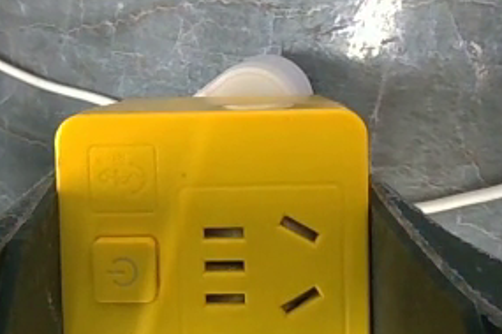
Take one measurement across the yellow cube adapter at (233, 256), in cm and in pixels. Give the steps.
True span ≈ 5.7 cm
Opposite edges: (63, 258), (368, 255)
Apparent span = √((368 - 63)² + (258 - 255)²) = 305 px
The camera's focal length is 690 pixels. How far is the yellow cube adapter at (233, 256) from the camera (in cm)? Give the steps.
Distance = focal length × true span / apparent span = 690 × 5.7 / 305 = 12.9 cm
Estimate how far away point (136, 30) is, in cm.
26.4
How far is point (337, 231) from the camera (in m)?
0.128
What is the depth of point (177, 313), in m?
0.128
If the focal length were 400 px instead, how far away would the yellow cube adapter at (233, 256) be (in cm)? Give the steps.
Distance = focal length × true span / apparent span = 400 × 5.7 / 305 = 7.5 cm
